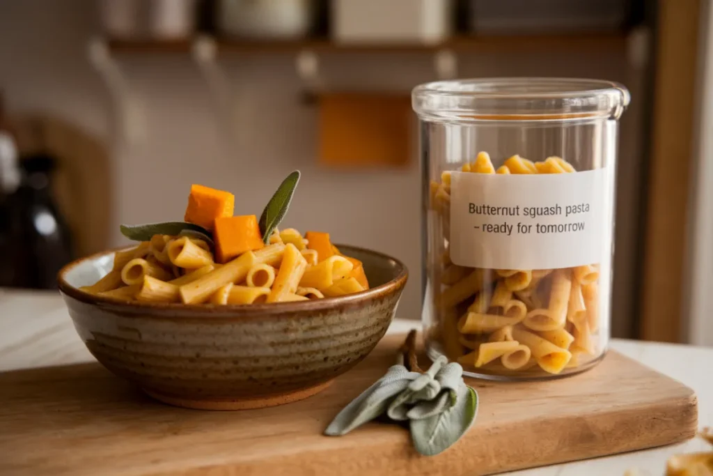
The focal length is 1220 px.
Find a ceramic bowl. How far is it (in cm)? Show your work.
Pixel: (232, 339)
Opposite edges: (84, 342), (384, 333)
Apparent size = sqrt((384 - 84)^2 + (342 - 333)^2) = 300 px
Real size: about 13.9 cm
Distance = focal length * real size / apparent size = 1220 * 13.9 / 300 = 56.5 cm
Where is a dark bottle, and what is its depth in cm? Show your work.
Pixel: (39, 225)
Opposite edges: (33, 155), (43, 288)
Apparent size = sqrt((43 - 33)^2 + (288 - 155)^2) = 133 px
Real size: about 14.3 cm
Distance = focal length * real size / apparent size = 1220 * 14.3 / 133 = 131.2 cm
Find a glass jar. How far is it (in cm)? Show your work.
Pixel: (517, 221)
Opposite edges: (515, 378), (520, 78)
Apparent size = sqrt((520 - 515)^2 + (378 - 78)^2) = 300 px
Real size: about 15.4 cm
Distance = focal length * real size / apparent size = 1220 * 15.4 / 300 = 62.6 cm
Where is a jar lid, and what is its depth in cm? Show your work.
Pixel: (521, 99)
Opposite edges: (413, 99), (629, 97)
Apparent size = sqrt((629 - 413)^2 + (99 - 97)^2) = 216 px
Real size: about 11.2 cm
Distance = focal length * real size / apparent size = 1220 * 11.2 / 216 = 63.3 cm
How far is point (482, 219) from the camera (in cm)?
61.9
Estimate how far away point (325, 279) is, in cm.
59.1
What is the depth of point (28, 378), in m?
0.632
